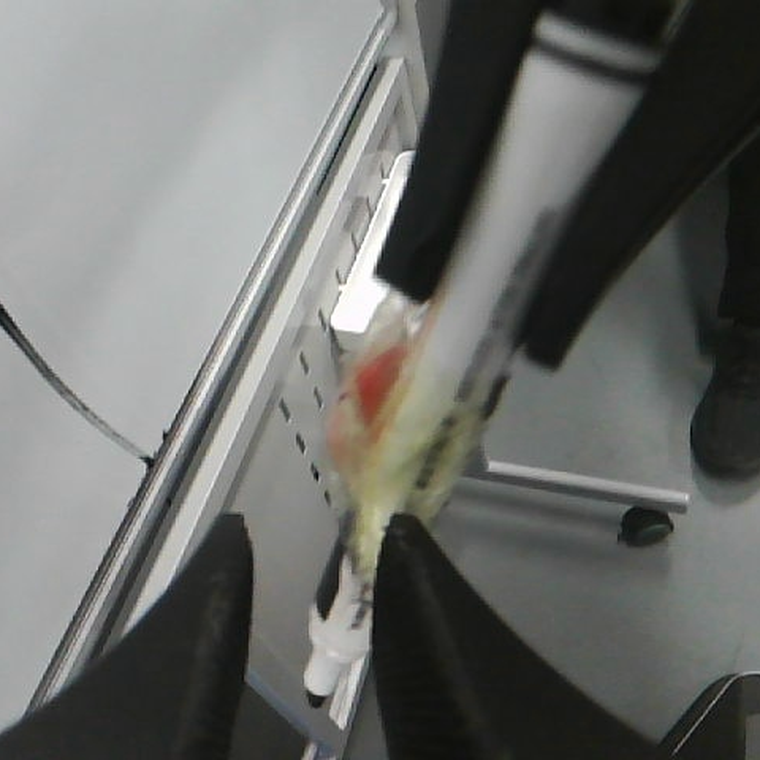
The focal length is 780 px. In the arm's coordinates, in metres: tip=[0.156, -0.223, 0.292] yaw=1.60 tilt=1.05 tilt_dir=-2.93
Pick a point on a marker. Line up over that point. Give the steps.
Marker: at (512, 236)
Going straight down, the gripper lands at: (359, 638)
Error right in the picture ≈ 0.036 m
Error up in the picture ≈ 0.028 m
Picture right, in the arm's axes = (cos(yaw), sin(yaw)) = (cos(1.60), sin(1.60)) = (-0.029, 1.000)
Picture up, in the arm's axes = (-sin(yaw), cos(yaw)) = (-1.000, -0.029)
Move = error right × picture right + error up × picture up = 0.036 × (-0.029, 1.000) + 0.028 × (-1.000, -0.029) = (-0.029, 0.035) m
Goal = tip + move = (0.156, -0.223) + (-0.029, 0.035) = (0.127, -0.188) m
Length of the move = √((-0.029)² + 0.035²) = 0.045 m
Lined up before moving (within 0.02 m)? 0.045 ≥ 0.02, so no
